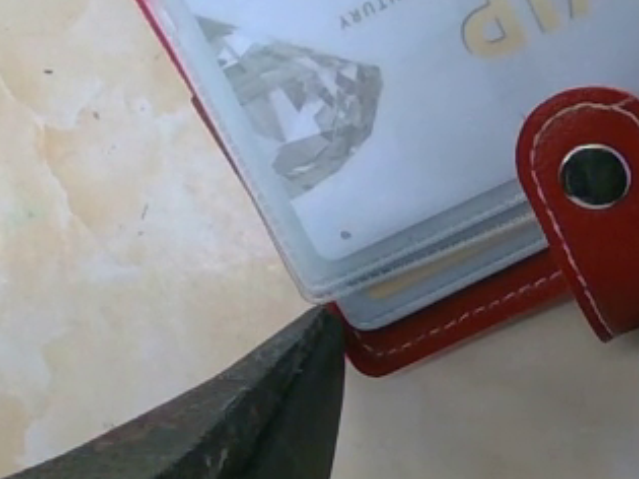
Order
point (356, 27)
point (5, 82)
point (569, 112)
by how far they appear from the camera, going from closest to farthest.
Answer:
point (569, 112) → point (356, 27) → point (5, 82)

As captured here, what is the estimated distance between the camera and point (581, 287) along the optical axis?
0.12 meters

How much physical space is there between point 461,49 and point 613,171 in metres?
0.03

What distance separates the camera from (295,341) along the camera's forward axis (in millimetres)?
128

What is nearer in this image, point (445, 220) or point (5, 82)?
point (445, 220)

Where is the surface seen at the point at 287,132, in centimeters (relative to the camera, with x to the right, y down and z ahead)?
(-0.4, -1.6, 13.9)

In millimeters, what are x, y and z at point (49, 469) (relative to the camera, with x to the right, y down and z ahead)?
(-25, 22, 91)

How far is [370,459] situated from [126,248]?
2.30 inches

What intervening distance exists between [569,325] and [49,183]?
0.313ft

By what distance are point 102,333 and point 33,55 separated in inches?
2.01

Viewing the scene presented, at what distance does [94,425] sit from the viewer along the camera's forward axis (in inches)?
7.13

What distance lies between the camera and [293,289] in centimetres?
16.1

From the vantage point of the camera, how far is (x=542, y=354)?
150 millimetres

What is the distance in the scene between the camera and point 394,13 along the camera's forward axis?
0.424 ft

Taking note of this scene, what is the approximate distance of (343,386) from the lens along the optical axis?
6.02 inches

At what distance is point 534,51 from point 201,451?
7.2 centimetres

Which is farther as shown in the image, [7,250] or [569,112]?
[7,250]

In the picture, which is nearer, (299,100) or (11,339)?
(299,100)

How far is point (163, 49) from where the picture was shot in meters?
0.16

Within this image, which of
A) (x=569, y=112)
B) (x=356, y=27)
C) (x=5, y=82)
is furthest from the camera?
(x=5, y=82)

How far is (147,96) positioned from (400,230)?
0.05m

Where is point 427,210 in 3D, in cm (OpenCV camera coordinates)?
(1.7, -0.5, 13.6)

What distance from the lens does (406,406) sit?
0.527 ft
